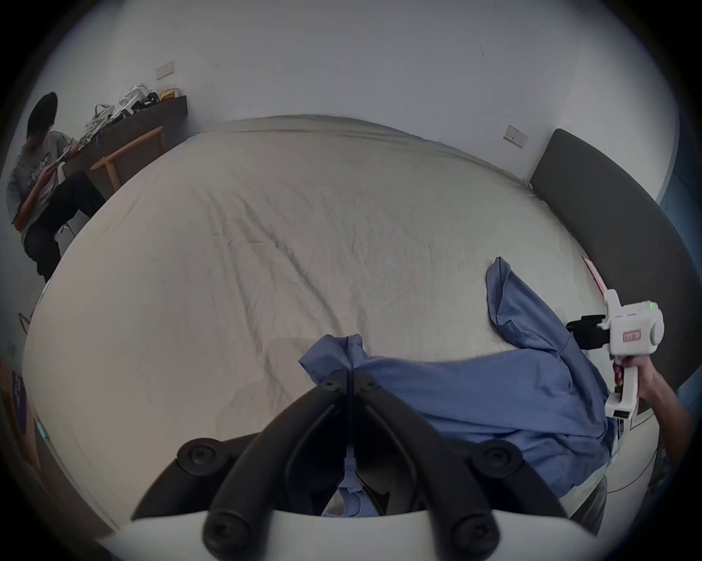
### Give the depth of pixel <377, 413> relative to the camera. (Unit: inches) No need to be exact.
3

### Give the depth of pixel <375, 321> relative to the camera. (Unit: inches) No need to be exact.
9

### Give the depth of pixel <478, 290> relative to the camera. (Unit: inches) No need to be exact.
11

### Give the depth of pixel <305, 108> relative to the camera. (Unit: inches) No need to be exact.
33

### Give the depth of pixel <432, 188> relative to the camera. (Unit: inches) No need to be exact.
19

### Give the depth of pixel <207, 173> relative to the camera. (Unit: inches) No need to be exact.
16

